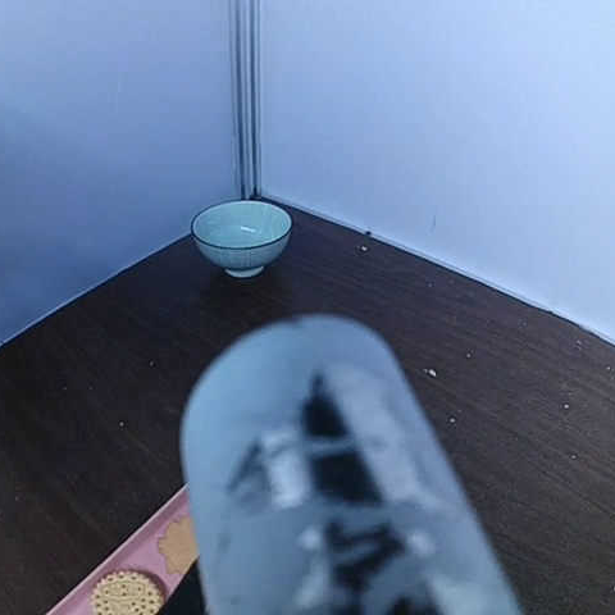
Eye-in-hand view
gripper translation to the tan cookie at column 126, row 592 (mm; count right and down and forward as positive):
(-109, 162, 62)
the pale blue bowl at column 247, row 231 ahead of fingertips along the gripper's axis (mm):
438
the pale blue bowl side relative to gripper (left/right):
left
